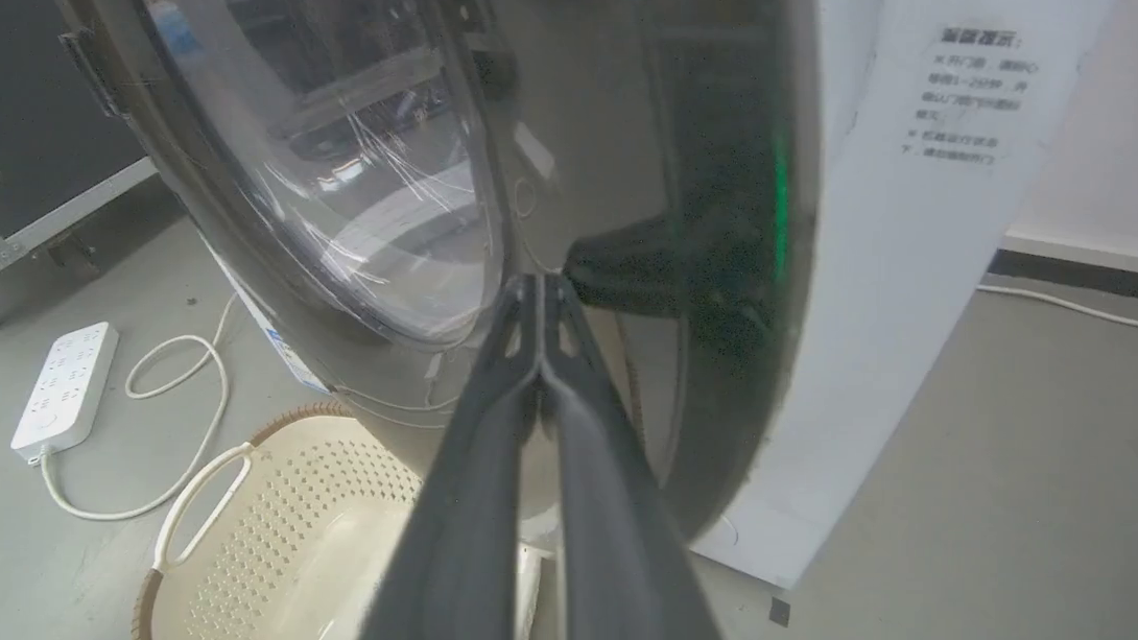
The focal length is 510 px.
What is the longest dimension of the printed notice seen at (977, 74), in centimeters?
4.6 centimeters
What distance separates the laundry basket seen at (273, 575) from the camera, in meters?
0.500 meters
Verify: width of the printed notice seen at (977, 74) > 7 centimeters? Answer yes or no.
no
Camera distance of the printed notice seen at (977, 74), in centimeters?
16.1 centimeters
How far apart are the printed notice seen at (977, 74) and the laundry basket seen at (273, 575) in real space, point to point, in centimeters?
64.6 centimeters
